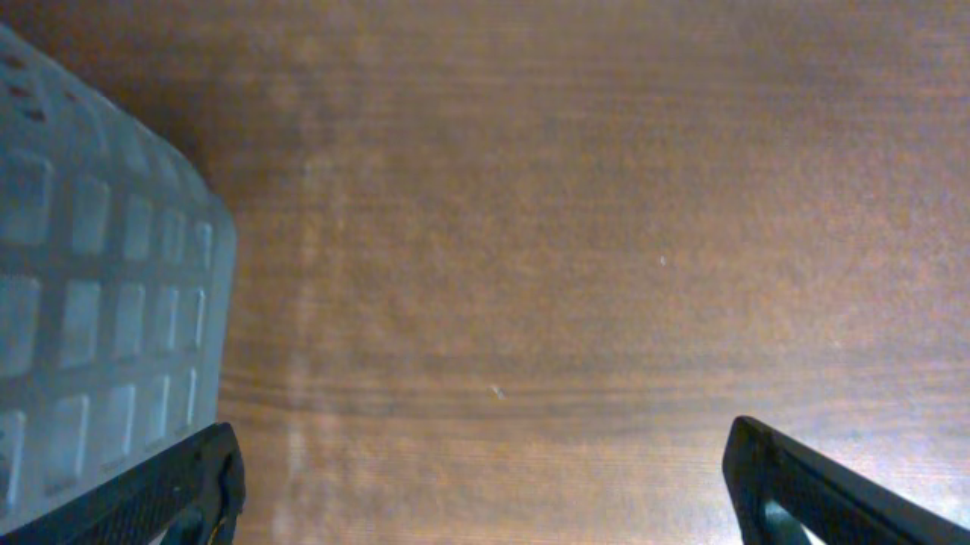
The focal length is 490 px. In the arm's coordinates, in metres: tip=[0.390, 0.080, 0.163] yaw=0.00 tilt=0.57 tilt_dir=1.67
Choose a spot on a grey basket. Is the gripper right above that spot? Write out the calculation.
Grey basket: at (118, 235)
Spot straight below the gripper: (504, 370)
Gap right in the picture ≈ -0.132 m
Gap up in the picture ≈ 0.054 m
Picture right, in the arm's axes = (cos(yaw), sin(yaw)) = (cos(0.00), sin(0.00)) = (1.000, 0.000)
Picture up, in the arm's axes = (-sin(yaw), cos(yaw)) = (0.000, 1.000)
Move = gap right * picture right + gap up * picture up = -0.132 * (1.000, 0.000) + 0.054 * (0.000, 1.000) = (-0.132, 0.054) m
New position = tip + move = (0.390, 0.080) + (-0.132, 0.054) = (0.258, 0.134) m
Length of the move = sqrt((-0.132)^2 + 0.054^2) = 0.143 m
Lined up (within 0.02 m)? 0.143 >= 0.02, so no
